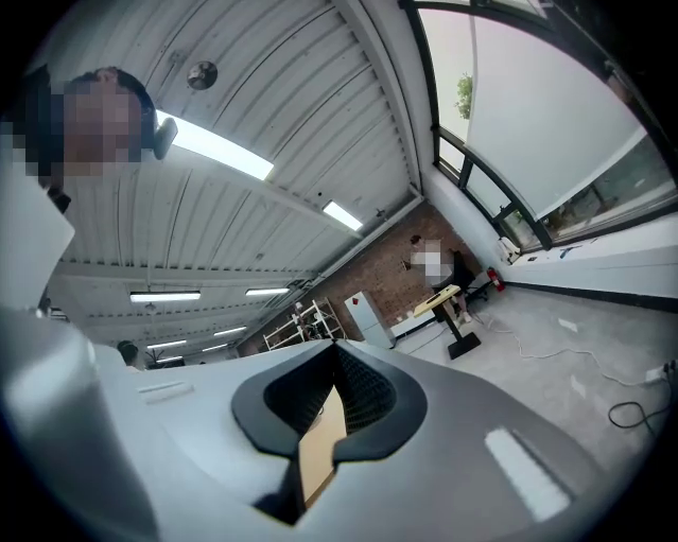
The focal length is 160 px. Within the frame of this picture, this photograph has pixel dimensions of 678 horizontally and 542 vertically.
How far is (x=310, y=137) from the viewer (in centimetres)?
115.6

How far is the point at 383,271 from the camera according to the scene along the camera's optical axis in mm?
3147

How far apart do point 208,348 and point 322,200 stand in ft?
15.20

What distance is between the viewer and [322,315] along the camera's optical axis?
323.5 cm

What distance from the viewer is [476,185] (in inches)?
55.56

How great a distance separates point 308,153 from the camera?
128.8 centimetres

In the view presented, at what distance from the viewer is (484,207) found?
1558mm

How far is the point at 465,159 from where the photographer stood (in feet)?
4.03

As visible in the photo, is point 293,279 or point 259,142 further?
point 293,279

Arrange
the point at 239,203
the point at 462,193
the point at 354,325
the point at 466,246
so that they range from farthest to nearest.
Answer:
the point at 354,325
the point at 466,246
the point at 462,193
the point at 239,203

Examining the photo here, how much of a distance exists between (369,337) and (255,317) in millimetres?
3056

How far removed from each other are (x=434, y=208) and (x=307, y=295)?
11.302 ft

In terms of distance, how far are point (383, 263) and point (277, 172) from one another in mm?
2479

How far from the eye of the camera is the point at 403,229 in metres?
2.97

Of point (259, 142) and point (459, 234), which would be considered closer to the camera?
point (259, 142)

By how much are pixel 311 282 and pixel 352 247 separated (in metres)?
1.27

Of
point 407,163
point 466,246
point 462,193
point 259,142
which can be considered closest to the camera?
point 259,142

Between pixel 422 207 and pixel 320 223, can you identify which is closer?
pixel 320 223

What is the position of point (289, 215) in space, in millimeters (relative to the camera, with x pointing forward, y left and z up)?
(1902, 624, 687)

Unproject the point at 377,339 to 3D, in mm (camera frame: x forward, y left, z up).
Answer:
(2687, -671, -1223)

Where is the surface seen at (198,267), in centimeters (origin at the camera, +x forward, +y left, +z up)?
(175.3, 185.9, 3.2)

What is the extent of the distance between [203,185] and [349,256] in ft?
8.90

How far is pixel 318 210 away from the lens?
1.98m
